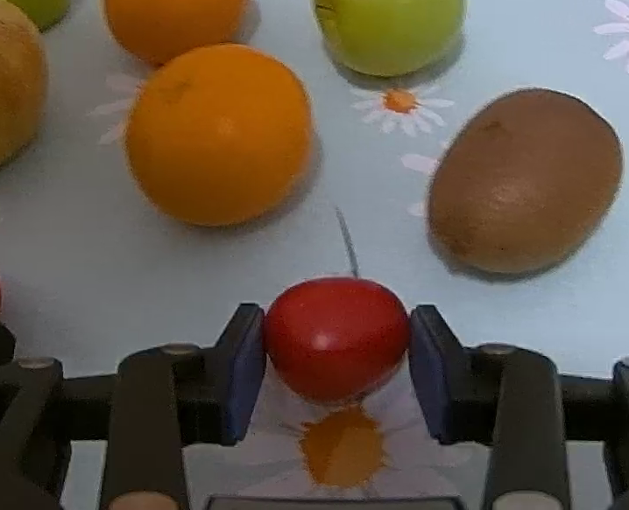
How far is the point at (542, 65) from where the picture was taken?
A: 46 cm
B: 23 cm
B: 23 cm
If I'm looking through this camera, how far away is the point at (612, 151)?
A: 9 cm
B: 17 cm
B: 17 cm
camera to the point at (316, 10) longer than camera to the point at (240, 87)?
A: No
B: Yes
B: Yes
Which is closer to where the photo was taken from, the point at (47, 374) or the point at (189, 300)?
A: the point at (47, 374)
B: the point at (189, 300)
A: the point at (47, 374)
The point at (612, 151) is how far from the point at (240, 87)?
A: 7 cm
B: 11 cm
B: 11 cm
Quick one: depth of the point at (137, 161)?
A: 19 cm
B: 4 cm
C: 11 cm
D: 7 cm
A: 19 cm
